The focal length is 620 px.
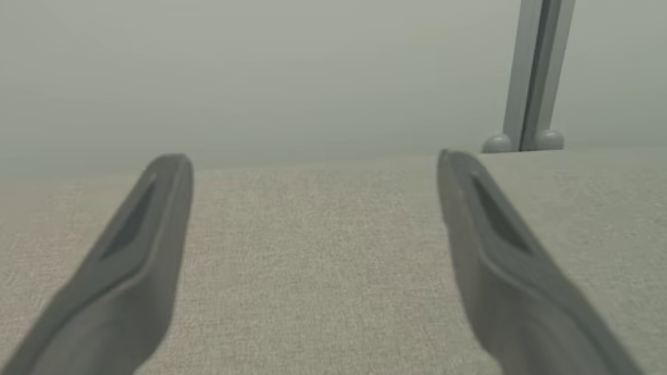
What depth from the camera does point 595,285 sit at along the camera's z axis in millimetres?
372

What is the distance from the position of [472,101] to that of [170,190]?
2.523ft

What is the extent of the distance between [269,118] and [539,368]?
73.8 centimetres

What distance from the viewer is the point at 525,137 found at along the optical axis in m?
0.88

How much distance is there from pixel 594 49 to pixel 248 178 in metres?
0.55

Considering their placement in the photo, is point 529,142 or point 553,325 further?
point 529,142

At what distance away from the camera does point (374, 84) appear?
79.0 cm

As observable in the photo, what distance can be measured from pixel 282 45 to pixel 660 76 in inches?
20.58

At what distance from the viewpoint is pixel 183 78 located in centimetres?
74.8

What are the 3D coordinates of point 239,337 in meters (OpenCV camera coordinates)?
(-0.050, 0.079, 0.338)

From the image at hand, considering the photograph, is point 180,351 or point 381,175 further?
point 381,175

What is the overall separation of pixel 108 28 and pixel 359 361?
544mm

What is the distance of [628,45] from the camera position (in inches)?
31.89

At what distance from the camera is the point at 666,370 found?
0.32 m

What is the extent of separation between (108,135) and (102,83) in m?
0.07

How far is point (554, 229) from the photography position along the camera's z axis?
0.42m

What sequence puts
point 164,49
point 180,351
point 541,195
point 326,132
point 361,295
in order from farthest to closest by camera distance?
point 326,132 > point 164,49 > point 541,195 > point 361,295 > point 180,351

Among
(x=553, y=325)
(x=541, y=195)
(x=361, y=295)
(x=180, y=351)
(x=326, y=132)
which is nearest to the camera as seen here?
(x=553, y=325)

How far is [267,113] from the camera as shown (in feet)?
2.59

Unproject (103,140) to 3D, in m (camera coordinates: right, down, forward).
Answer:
(-0.290, -0.062, 0.776)

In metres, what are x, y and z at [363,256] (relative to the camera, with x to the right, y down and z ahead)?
(0.020, 0.042, 0.400)

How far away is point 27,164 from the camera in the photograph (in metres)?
0.78

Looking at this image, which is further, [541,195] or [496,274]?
[541,195]
